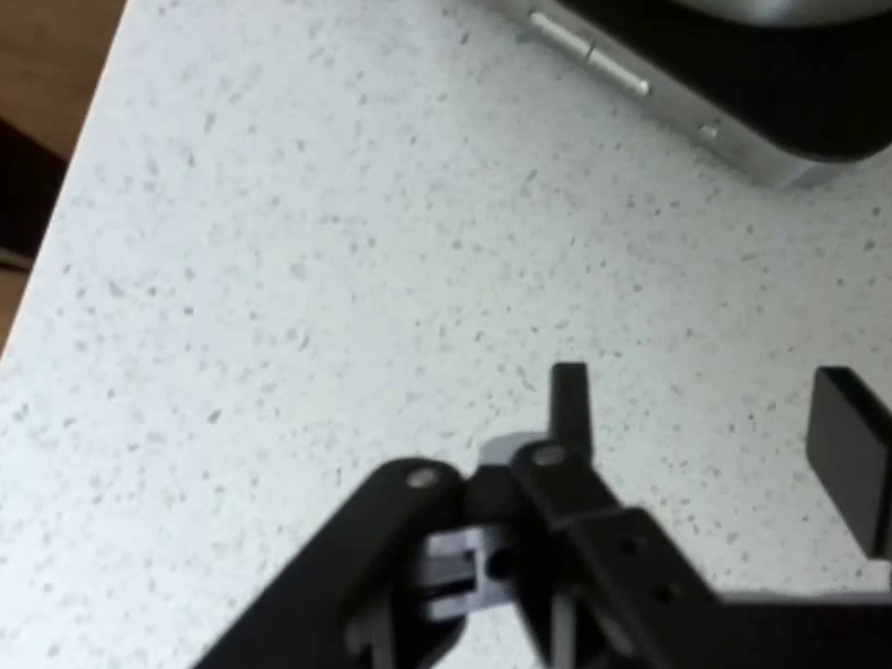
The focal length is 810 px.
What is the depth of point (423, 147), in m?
0.25
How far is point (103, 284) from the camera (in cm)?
23.3
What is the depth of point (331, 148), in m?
0.24
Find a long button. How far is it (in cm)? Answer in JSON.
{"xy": [597, 60], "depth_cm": 23.2}
